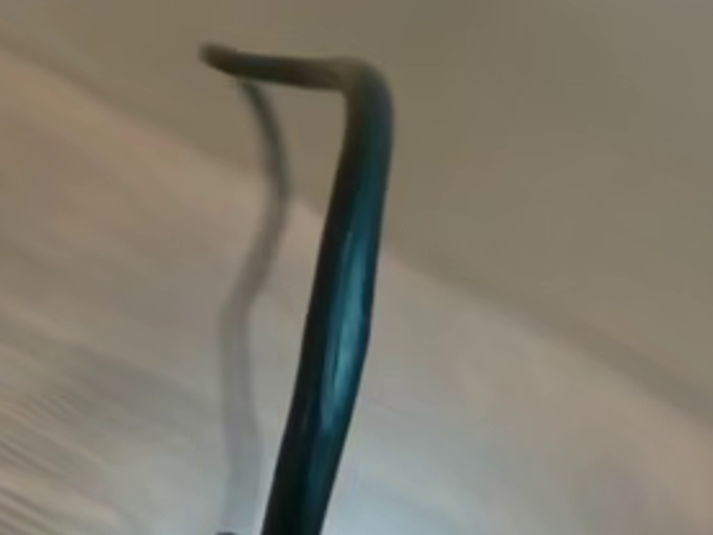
What depth would a depth sensor at the camera report for the surface at [649, 14], in millimeters?

402 mm

Less than 1200 mm from the camera: is that where the surface at [57, 484] is?

Yes

distance from the surface at [703, 168] to the surface at [55, 73], in millimeters?

432 mm

Depth estimate for the surface at [703, 168], please. (in millimeters)

465 mm

Between the surface at [441, 173] and the surface at [379, 482], how far is it, in millimeters?

203 mm

Find the depth of the surface at [441, 173]. (in millimeters)

541 mm

